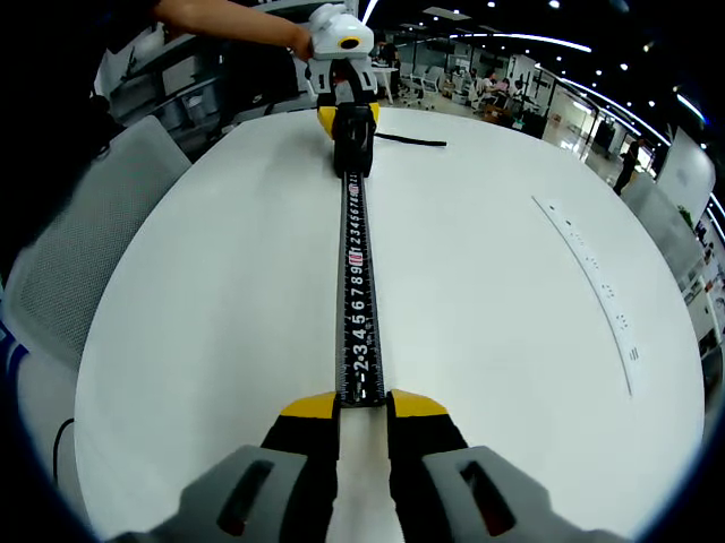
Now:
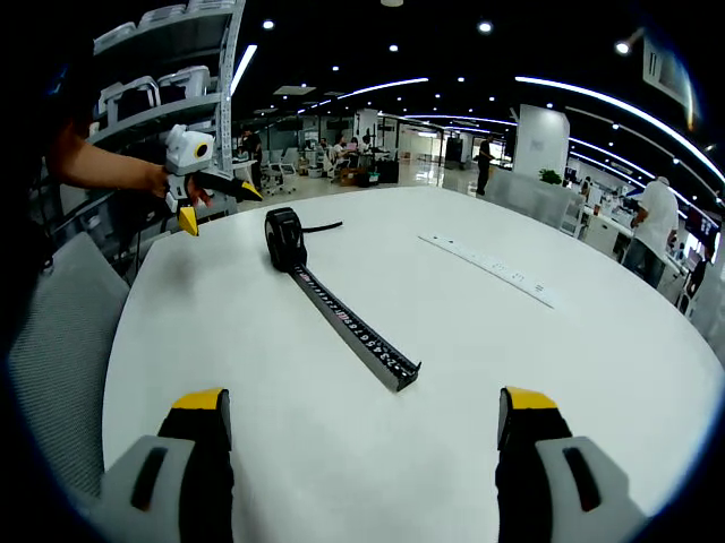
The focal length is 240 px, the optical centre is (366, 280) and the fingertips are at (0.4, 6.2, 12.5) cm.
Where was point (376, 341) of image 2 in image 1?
[367, 302]
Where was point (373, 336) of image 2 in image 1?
[368, 295]
